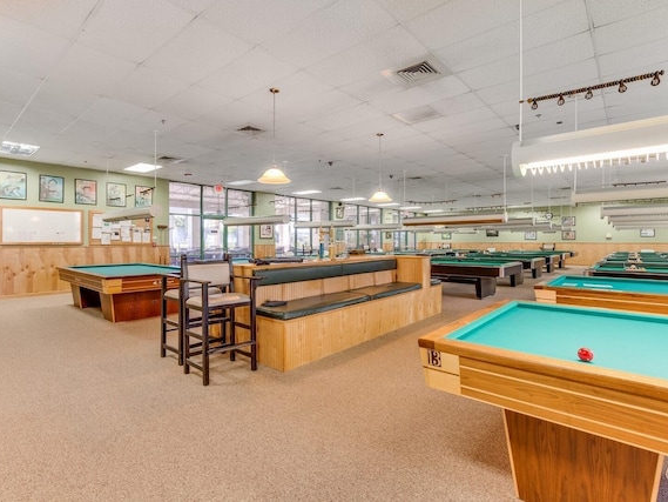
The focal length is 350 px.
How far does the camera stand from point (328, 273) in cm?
514

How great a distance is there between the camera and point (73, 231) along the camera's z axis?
30.8 ft

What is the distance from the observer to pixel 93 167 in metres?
9.40

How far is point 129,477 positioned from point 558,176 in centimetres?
1221

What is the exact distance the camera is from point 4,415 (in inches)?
111

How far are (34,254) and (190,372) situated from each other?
7.94 meters

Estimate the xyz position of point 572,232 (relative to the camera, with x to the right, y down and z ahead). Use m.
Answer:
(12.35, -0.97, 18.48)

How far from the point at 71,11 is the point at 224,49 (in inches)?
52.1

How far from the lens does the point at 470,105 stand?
5.30 meters

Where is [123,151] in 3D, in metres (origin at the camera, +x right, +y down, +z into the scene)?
(-4.60, -2.18, 7.71)

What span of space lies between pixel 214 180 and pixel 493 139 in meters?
8.08

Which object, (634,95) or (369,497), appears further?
(634,95)

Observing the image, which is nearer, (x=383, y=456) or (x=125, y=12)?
(x=383, y=456)

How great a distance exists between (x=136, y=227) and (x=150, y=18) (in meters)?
8.44

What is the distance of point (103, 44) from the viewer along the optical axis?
362 cm

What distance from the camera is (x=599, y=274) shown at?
18.4 feet

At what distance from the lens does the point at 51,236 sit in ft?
29.7

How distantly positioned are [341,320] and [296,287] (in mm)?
803

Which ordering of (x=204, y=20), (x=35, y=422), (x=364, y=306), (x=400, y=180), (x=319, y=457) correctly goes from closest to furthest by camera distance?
1. (x=319, y=457)
2. (x=35, y=422)
3. (x=204, y=20)
4. (x=364, y=306)
5. (x=400, y=180)

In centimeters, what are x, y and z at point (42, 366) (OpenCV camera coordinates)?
(-321, 127, 388)

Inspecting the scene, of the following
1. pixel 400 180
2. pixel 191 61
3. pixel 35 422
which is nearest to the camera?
pixel 35 422

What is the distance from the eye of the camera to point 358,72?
4.22 metres

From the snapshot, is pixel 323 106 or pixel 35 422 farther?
pixel 323 106
